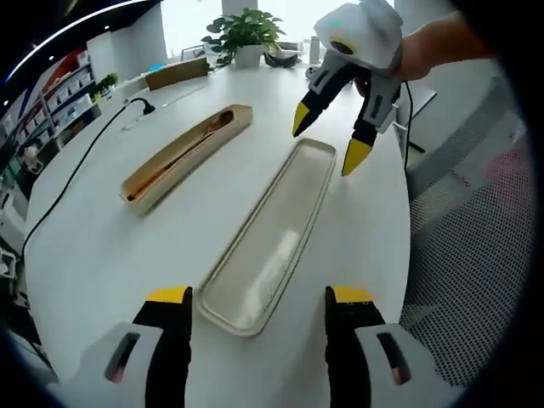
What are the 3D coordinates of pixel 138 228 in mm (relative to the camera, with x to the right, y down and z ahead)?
(-136, 24, 158)

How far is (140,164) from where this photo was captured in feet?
0.738

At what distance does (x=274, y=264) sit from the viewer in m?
0.139

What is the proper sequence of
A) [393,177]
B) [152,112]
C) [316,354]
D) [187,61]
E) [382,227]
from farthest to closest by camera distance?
[187,61] → [152,112] → [393,177] → [382,227] → [316,354]

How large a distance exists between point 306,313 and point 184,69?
0.922 m

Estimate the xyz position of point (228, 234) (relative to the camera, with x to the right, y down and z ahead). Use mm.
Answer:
(-33, 25, 156)

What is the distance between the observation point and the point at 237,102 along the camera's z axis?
1.155ft

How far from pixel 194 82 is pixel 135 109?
26.1 centimetres

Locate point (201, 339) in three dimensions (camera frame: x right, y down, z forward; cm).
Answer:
(-4.7, 9.9, 10.0)

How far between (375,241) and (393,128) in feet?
1.079

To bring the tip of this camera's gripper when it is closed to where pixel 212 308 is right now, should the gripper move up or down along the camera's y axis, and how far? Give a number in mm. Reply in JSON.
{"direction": "down", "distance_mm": 27}

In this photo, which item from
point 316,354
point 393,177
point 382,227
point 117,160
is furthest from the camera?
point 117,160

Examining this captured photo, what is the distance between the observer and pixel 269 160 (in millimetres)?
218

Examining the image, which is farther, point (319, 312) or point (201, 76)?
point (201, 76)

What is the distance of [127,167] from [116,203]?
79 mm

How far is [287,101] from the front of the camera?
1.166 feet

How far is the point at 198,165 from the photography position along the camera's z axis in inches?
8.48

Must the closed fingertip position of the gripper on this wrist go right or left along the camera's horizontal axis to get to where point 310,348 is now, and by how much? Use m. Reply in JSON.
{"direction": "right", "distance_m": 0.035}

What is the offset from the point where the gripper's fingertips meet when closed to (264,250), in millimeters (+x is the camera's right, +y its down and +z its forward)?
(2, -13, 23)

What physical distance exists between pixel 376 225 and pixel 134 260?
245 millimetres

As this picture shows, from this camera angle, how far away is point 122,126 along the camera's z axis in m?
0.346

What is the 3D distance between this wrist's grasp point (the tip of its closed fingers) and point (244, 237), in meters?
0.041

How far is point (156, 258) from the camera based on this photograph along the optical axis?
0.139 metres

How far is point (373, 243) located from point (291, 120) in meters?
0.242

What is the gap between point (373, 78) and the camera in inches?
5.00

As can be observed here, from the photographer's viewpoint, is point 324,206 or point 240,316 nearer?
point 240,316

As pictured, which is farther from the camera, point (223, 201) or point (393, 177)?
point (393, 177)
